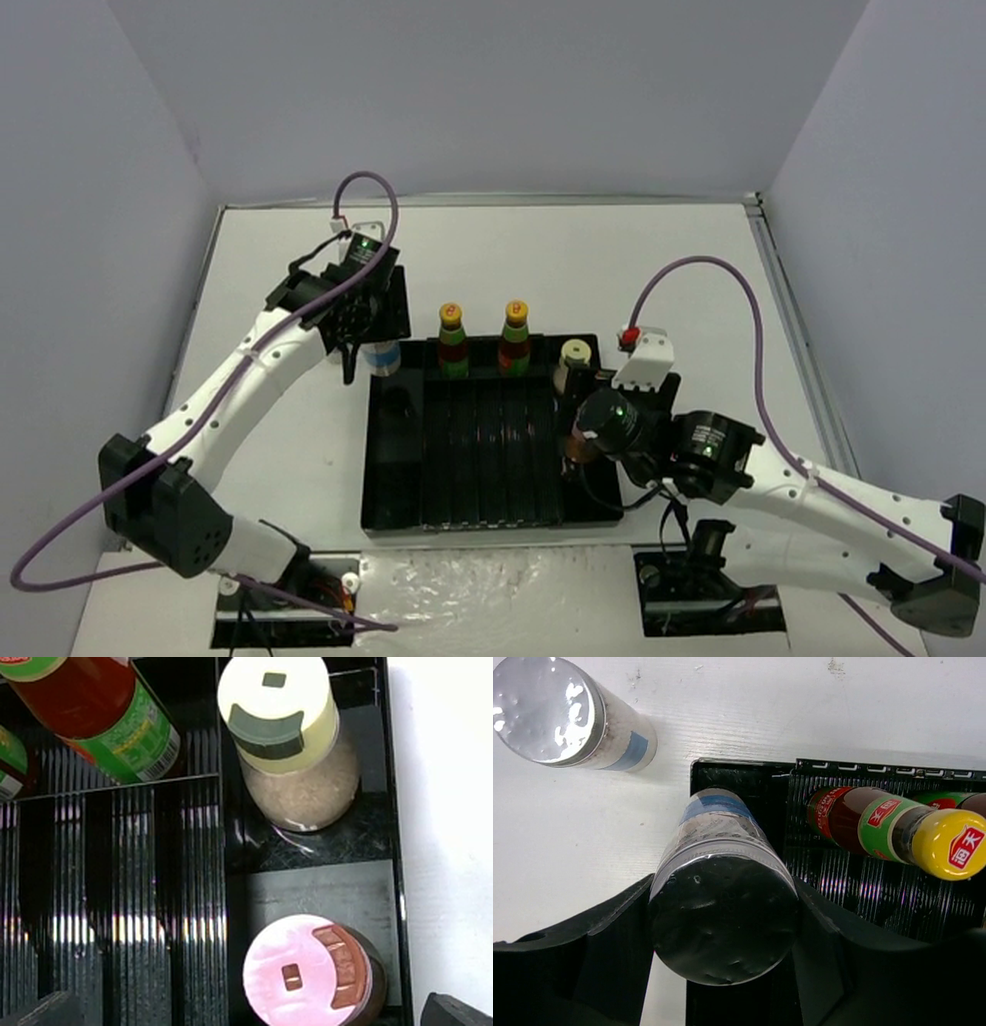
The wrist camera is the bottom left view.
the small pink-capped jar at (312, 978) camera distance (cm) = 21.4
the small pink-capped jar at (312, 978) horizontal offset from tool tip (cm; use signs: + is right) = 2.3
forward distance from the fingertips along the gripper's pointing direction to the small yellow-green-capped jar at (283, 725) (cm) = 13.0
required lateral move for the small yellow-green-capped jar at (283, 725) = right
